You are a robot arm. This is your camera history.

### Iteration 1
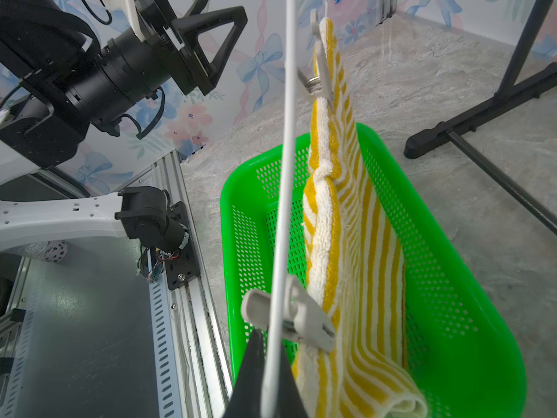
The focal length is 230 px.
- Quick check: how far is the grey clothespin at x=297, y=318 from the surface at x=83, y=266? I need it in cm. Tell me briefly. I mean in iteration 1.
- 72.7 centimeters
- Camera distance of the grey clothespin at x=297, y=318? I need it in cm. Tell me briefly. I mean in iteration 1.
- Approximately 8.2 centimeters.

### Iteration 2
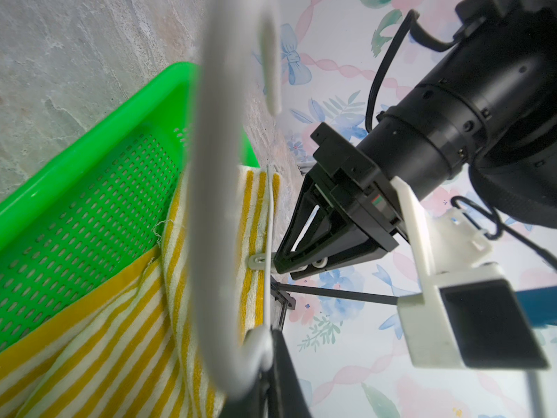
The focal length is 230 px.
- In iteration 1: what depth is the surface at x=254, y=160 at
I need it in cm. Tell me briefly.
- 41.4 centimeters or so.
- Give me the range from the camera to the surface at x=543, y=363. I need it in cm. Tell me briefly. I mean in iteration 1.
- Approximately 25.9 centimeters.
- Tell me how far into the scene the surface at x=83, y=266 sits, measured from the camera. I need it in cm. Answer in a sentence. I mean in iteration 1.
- It's roughly 58.6 centimeters from the lens.
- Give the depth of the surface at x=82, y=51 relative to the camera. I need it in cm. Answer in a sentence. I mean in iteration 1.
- It's 22.9 centimeters away.
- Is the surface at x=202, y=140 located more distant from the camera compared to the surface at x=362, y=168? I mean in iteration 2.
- No
